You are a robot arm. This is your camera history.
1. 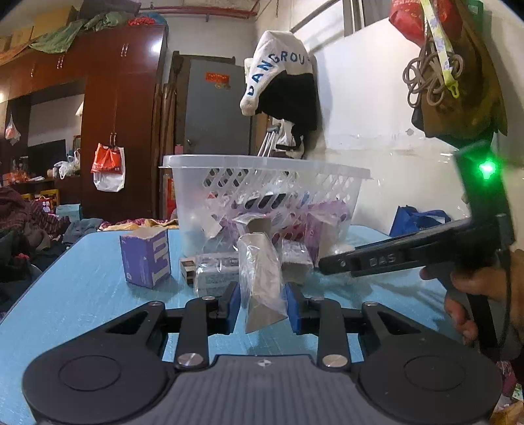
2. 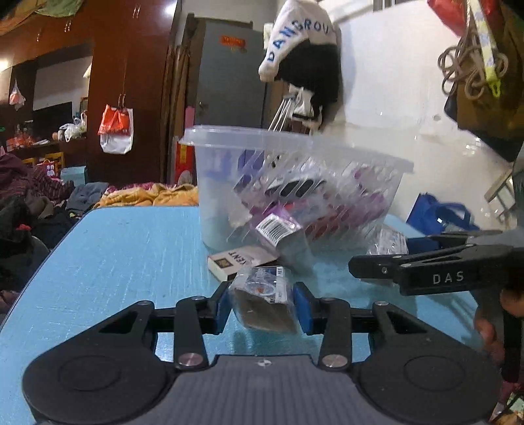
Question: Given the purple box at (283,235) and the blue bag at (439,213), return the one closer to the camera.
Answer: The purple box

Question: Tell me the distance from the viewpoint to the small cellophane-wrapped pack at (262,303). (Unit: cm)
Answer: 12.9 centimeters

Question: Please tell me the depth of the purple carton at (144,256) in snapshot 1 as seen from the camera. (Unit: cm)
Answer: 21.8 centimeters

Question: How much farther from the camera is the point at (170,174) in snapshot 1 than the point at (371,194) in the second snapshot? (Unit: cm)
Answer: 222.6 centimeters

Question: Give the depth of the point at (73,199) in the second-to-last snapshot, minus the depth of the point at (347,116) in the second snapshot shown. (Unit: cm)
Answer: 75.9 centimeters

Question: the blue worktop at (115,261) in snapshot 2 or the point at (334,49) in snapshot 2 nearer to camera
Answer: The blue worktop at (115,261) in snapshot 2

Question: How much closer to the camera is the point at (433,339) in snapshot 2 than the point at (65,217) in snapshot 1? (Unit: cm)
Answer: 108.4 centimeters

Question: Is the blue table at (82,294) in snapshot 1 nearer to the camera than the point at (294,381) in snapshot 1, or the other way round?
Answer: The point at (294,381) in snapshot 1

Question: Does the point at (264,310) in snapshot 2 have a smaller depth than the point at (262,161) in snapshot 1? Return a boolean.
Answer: True

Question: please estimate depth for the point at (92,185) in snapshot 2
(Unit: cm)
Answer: 115.6 centimeters

